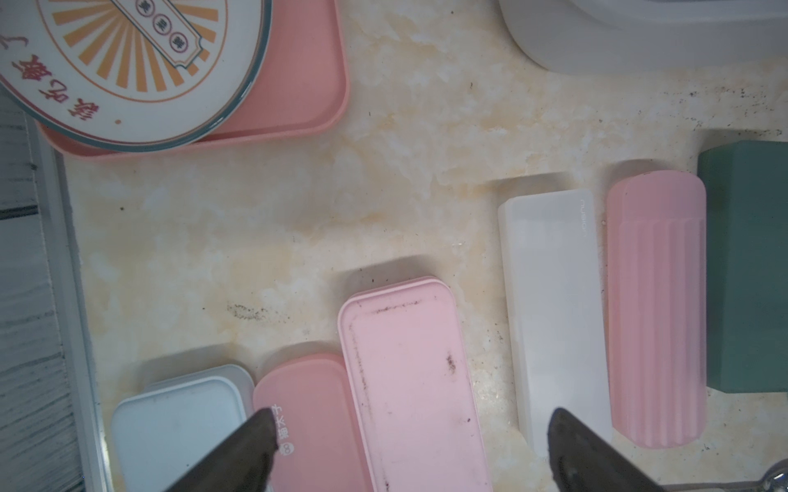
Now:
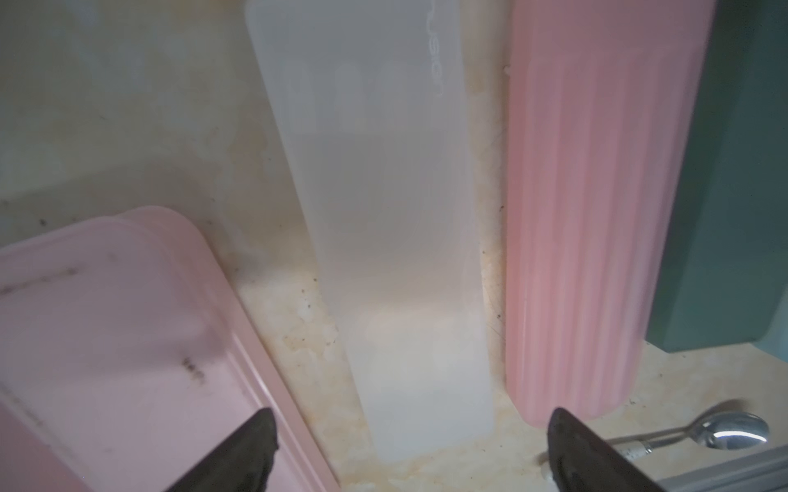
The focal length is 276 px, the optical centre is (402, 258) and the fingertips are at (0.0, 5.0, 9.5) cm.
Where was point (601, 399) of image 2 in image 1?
[683, 433]
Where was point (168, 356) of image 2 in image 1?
[441, 353]
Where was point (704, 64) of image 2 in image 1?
[707, 227]
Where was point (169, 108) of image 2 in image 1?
[446, 232]
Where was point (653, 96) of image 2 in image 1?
[683, 241]
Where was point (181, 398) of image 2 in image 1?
[439, 382]
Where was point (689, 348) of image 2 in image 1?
[741, 392]
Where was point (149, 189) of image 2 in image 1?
[426, 267]
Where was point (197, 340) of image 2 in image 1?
[456, 347]
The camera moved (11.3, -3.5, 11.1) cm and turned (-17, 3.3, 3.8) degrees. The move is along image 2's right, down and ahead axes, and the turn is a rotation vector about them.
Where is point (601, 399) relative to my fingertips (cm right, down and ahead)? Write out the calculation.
In image 1: (683, 433)
Lens distortion: small
Without the rotation = (683, 433) rotated by (17, -3.3, -3.8) degrees = (630, 314)
Shift in y = 314 - 399 = -85 px
Pixels from centre = 314 - 258 = 56 px
Depth = (focal length * move down - pixels from centre * move ahead) / shift = (276 * (-3.5) - 56 * 11.1) / (-85) = (-966 - 621.6) / (-85) = -1587.6 / (-85) = 18.7 cm
Right of the camera ≈ 13.5 cm
Down from the camera ≈ 9.0 cm
Offset = (right, down, depth) - fingertips = (13.5, 9.0, 18.7) - (0.0, 5.0, 9.5) = (13.5, 4.0, 9.2) cm
Between the fingers? no
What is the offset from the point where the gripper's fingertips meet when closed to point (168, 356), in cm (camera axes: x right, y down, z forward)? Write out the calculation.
In image 1: (441, 353)
Lens distortion: small
Without the rotation = (441, 353) rotated by (17, -3.3, -3.8) degrees = (426, 265)
Shift in x = 426 - 168 = 258 px
Pixels from centre = 426 - 402 = 24 px
Depth = (focal length * move right - pixels from centre * move ahead) / shift = (276 * 11.3 - 24 * 11.1) / 258 = (3118.8 - 266.4) / 258 = 2852.4 / 258 = 11.1 cm
Right of the camera ≈ -9.5 cm
Down from the camera ≈ 3.7 cm
Offset = (right, down, depth) - fingertips = (-9.5, 3.7, 11.1) - (0.0, 5.0, 9.5) = (-9.5, -1.3, 1.6) cm
Between the fingers? no
